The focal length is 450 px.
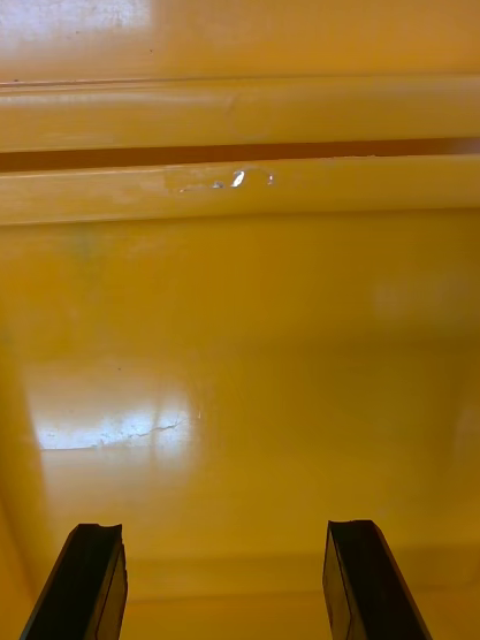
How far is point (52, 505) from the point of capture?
0.868 ft

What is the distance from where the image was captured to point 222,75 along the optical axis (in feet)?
0.572

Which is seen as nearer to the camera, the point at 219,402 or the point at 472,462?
the point at 219,402

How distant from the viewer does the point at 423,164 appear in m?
0.128

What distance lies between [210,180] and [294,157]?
0.080ft

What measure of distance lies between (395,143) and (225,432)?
17.0 cm

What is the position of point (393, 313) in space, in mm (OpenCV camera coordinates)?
(74, -3, 219)

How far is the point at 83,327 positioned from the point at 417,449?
0.631ft

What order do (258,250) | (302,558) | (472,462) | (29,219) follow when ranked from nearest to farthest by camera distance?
1. (29,219)
2. (258,250)
3. (472,462)
4. (302,558)

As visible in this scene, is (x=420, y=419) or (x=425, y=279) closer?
(x=425, y=279)

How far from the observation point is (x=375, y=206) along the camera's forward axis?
134mm

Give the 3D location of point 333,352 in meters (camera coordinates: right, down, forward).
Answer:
(0.046, 0.016, 0.227)

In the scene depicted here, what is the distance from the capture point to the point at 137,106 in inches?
4.71

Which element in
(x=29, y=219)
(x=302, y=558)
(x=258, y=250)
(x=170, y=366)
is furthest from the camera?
(x=302, y=558)

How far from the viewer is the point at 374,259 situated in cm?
20.8

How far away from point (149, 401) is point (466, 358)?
164mm

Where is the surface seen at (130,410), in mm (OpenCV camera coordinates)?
(-58, 48, 238)

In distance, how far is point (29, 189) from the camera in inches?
5.03

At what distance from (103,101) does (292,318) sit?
5.13 inches

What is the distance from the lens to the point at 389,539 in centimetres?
28.6

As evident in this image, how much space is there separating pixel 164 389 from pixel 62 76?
14.6cm

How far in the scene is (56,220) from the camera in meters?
0.132

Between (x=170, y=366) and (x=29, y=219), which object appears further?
(x=170, y=366)
